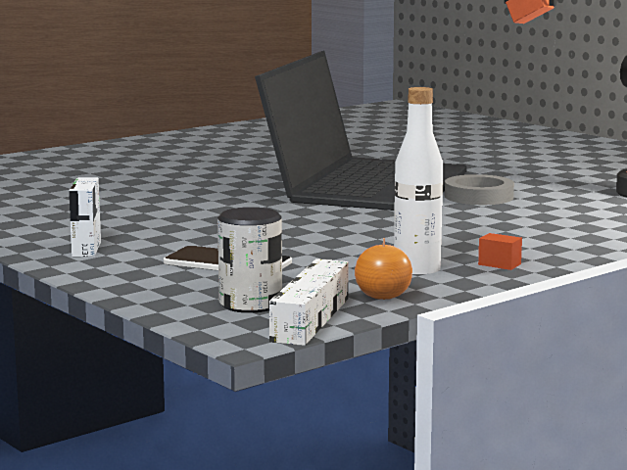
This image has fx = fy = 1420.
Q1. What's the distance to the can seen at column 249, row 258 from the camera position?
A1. I'd say 1.62 m.

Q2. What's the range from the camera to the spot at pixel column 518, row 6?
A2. 1.94 m or so.

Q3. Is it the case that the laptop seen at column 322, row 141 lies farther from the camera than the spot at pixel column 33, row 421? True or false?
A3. false

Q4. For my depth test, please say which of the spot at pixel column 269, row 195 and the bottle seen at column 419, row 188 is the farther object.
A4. It's the spot at pixel column 269, row 195.

